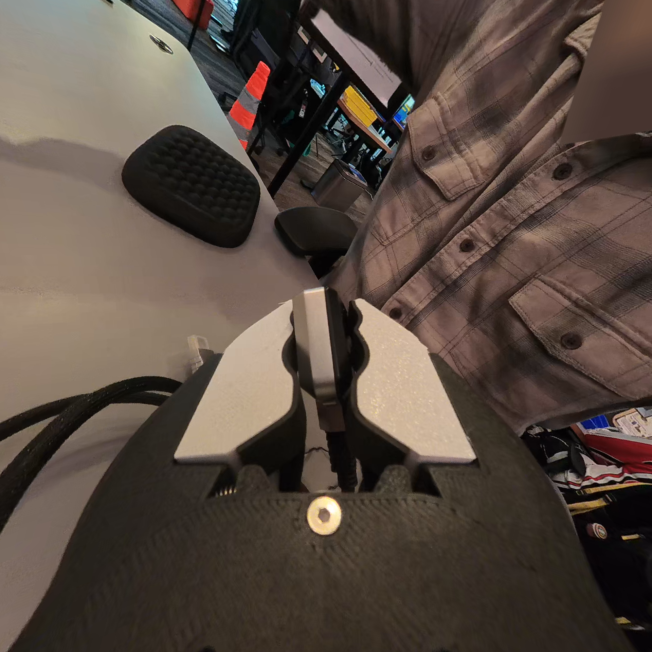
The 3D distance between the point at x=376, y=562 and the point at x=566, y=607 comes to 2.9 centimeters.
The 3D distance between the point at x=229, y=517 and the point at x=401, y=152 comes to 35.0 centimeters.
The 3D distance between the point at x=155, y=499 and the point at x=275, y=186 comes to 77.7 centimeters.
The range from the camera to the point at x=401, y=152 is 29.9 centimeters.
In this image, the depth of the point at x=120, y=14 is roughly 42.8 centimeters.
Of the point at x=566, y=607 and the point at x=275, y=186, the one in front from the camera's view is the point at x=566, y=607.
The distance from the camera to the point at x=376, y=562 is 4.3 centimeters.
